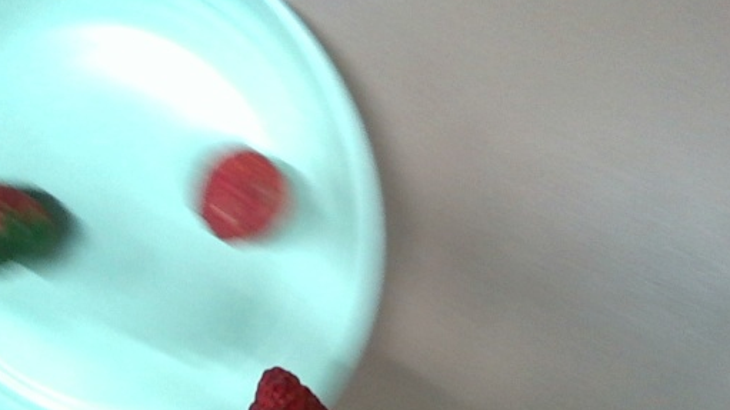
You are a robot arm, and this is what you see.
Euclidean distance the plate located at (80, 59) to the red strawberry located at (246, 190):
3.0 inches
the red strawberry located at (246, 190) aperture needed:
1.1 inches
